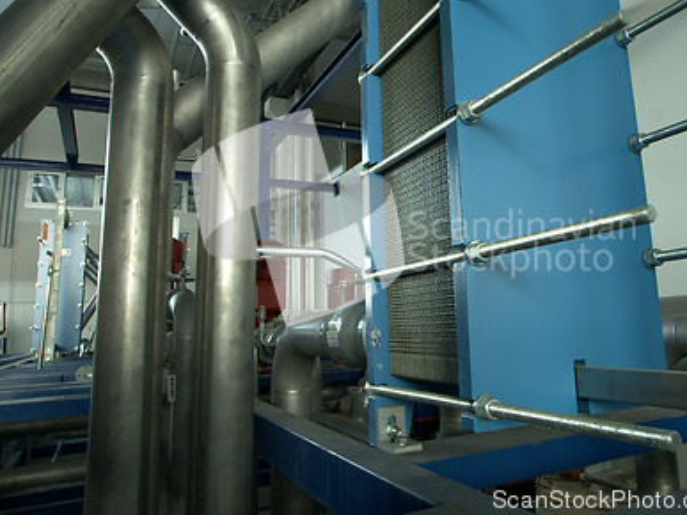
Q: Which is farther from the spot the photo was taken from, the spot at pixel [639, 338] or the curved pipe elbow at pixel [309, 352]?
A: the curved pipe elbow at pixel [309, 352]
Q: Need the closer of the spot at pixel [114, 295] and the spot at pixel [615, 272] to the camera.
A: the spot at pixel [615, 272]
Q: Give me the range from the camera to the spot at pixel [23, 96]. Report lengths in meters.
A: 0.99 metres
